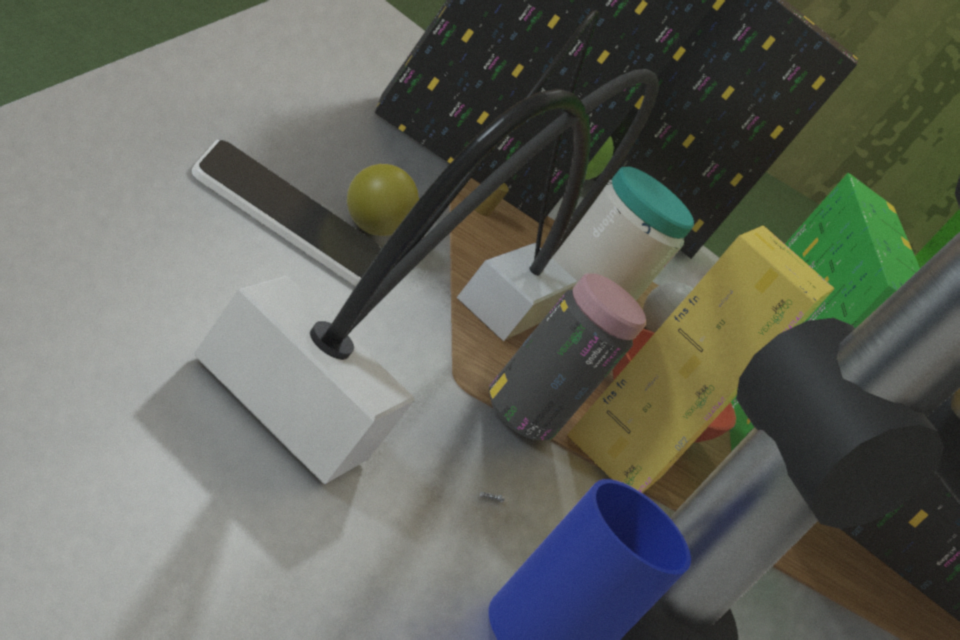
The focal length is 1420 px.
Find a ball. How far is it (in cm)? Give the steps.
Position in the image: (381, 198)
Edge pixels: (358, 225), (401, 169)
Span in the image = √((401 − 358)² + (225 − 169)²) = 71 px
True span ≈ 5.4 cm
Depth = focal length × true span ÷ span in the image = 1420 × 5.4 ÷ 71 = 108.0 cm
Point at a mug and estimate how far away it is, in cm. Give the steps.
Position in the image: (593, 570)
Edge pixels: (543, 542), (634, 623)
Span in the image = √((634 − 543)² + (623 − 542)²) = 122 px
True span ≈ 6.8 cm
Depth = focal length × true span ÷ span in the image = 1420 × 6.8 ÷ 122 = 79.1 cm
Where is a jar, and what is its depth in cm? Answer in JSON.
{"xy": [627, 233], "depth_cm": 117.8}
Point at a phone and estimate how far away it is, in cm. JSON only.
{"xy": [286, 210], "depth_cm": 105.0}
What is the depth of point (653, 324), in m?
1.303
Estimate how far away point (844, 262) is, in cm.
126.5
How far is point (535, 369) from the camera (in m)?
0.993
